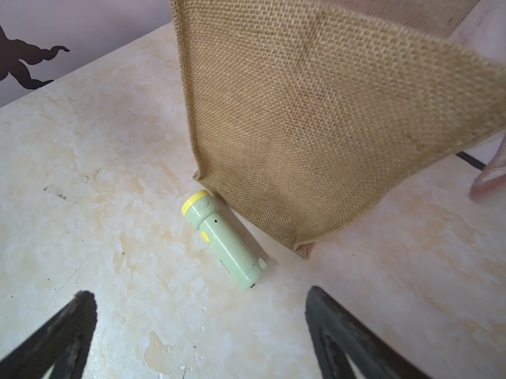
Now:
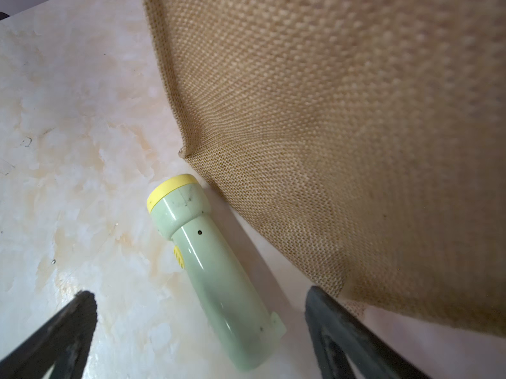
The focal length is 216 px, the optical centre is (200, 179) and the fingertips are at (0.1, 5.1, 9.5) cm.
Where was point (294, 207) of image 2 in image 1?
[265, 202]
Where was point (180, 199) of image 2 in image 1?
[203, 204]
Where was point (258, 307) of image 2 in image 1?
[251, 257]
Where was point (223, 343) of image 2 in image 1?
[235, 277]
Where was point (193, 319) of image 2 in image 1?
[216, 272]
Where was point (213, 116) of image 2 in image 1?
[215, 154]
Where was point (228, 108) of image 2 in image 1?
[224, 151]
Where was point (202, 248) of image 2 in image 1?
[218, 230]
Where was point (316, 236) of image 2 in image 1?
[278, 216]
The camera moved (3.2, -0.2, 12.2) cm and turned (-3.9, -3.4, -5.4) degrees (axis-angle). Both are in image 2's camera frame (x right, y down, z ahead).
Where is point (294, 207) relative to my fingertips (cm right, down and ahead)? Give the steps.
Match in image 1: (265, 202)
Lens distortion: small
Corrected for the turn = (265, 202) rotated by (3.9, 3.4, 5.4) degrees = (277, 194)
Parallax in x = 277 - 294 = -17 px
Pixels from centre = 277 - 200 = 77 px
Depth = (focal length * move right - pixels from centre * move ahead) / parallax = (216 * 3.2 - 77 * 12.2) / (-17) = (691.2 - 939.4) / (-17) = -248.2 / (-17) = 14.6 cm
Right of the camera = (x - centre x) * depth / focal length = (294 - 200) * 14.6 / 216 = 6.4 cm
Down from the camera = (y - centre y) * depth / focal length = (207 - 179) * 14.6 / 216 = 1.9 cm
Offset = (right, down, depth) - fingertips = (6.4, 1.9, 14.6) - (0.1, 5.1, 9.5) = (6.3, -3.2, 5.1) cm
Between the fingers? no
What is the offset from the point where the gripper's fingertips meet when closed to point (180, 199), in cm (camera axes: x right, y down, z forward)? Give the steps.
Match in image 1: (203, 204)
Lens distortion: small
Corrected for the turn = (203, 204) rotated by (3.9, 3.4, 5.4) degrees = (214, 190)
Parallax in x = 214 - 180 = 34 px
Pixels from centre = 214 - 200 = 14 px
Depth = (focal length * move right - pixels from centre * move ahead) / parallax = (216 * 3.2 - 14 * 12.2) / 34 = (691.2 - 170.8) / 34 = 520.4 / 34 = 15.3 cm
Right of the camera = (x - centre x) * depth / focal length = (180 - 200) * 15.3 / 216 = -1.4 cm
Down from the camera = (y - centre y) * depth / focal length = (199 - 179) * 15.3 / 216 = 1.4 cm
Offset = (right, down, depth) - fingertips = (-1.4, 1.4, 15.3) - (0.1, 5.1, 9.5) = (-1.5, -3.7, 5.8) cm
Between the fingers? no
